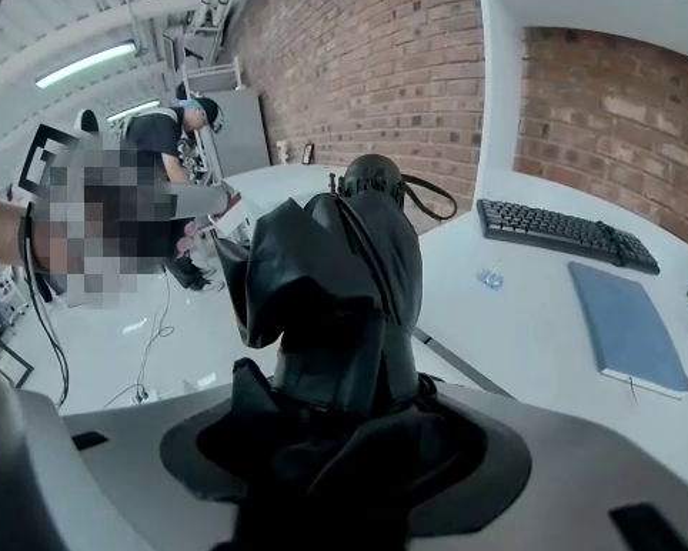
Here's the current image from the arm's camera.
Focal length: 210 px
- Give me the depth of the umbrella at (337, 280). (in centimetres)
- Approximately 7.9 cm.
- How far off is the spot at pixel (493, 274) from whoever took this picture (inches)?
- Maybe 9.4 in.
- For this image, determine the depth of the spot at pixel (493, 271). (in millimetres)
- 240 mm or so.
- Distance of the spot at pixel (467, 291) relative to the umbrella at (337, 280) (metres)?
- Approximately 0.218 m.
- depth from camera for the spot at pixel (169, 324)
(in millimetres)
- It's about 1206 mm away.
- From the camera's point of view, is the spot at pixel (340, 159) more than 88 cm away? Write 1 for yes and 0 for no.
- 1
